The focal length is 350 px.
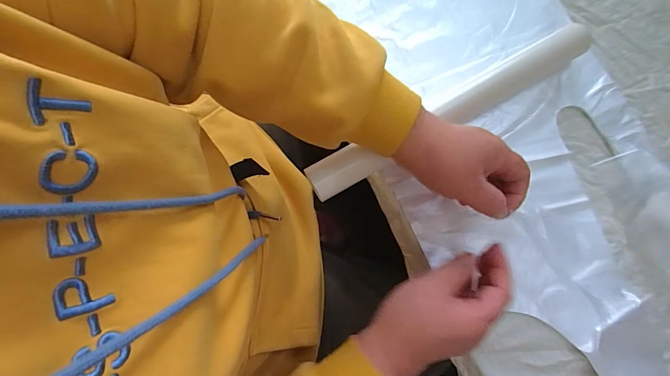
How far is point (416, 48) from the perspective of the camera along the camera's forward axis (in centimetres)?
42.1

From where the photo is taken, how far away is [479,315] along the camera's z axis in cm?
27.6

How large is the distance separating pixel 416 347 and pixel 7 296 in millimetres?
254

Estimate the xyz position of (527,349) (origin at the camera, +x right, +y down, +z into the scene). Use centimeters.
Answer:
(19.6, 16.5, 35.3)

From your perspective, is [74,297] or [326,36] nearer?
[74,297]

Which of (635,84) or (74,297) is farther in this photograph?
(635,84)

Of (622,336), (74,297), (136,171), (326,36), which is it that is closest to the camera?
(74,297)

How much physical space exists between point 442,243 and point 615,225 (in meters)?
0.194

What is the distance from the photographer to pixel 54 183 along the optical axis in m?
0.158

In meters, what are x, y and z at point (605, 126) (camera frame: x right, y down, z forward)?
(0.313, -0.072, 0.402)

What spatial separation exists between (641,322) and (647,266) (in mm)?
60

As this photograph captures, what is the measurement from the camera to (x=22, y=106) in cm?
14.4

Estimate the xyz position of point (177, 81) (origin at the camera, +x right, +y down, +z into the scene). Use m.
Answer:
(-0.120, -0.081, 0.264)

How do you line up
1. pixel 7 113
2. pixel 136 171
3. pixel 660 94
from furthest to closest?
pixel 660 94 > pixel 136 171 > pixel 7 113

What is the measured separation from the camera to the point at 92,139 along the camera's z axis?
0.554 feet

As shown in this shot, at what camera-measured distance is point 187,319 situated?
19.6 centimetres

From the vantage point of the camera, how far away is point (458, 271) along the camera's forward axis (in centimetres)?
30.1

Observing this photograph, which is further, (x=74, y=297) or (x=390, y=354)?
(x=390, y=354)

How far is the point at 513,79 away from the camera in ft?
1.269

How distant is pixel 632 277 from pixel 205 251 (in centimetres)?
42.5

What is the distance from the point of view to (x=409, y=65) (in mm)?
416

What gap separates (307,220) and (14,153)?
0.295 meters

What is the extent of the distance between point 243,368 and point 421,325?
6.95 inches
